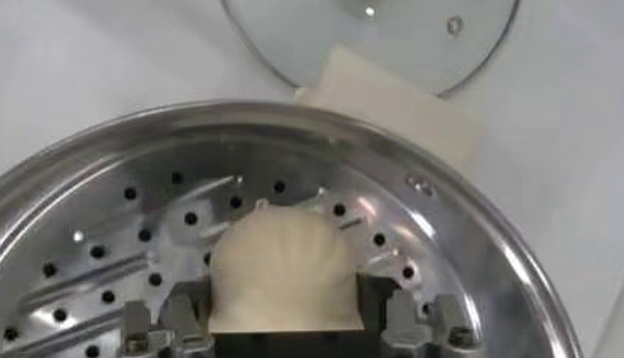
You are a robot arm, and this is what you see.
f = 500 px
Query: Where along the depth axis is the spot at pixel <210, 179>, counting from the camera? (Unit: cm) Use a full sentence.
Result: The camera is separated from the spot at pixel <210, 179> by 26.6 cm.
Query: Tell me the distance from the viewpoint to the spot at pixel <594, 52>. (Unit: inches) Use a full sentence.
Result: Relative to the camera, the spot at pixel <594, 52> sits at a depth of 19.3 in.
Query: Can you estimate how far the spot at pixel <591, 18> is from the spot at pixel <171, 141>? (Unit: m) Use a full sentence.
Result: The direct distance between the spot at pixel <171, 141> and the spot at pixel <591, 18> works out to 0.436 m.
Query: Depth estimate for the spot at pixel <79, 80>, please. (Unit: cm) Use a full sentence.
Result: The estimated depth of the spot at pixel <79, 80> from the camera is 37.9 cm.
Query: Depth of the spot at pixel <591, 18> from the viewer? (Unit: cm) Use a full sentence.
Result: Looking through the camera, the spot at pixel <591, 18> is about 48.9 cm away.
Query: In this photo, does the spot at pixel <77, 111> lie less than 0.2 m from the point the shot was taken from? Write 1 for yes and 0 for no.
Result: 0
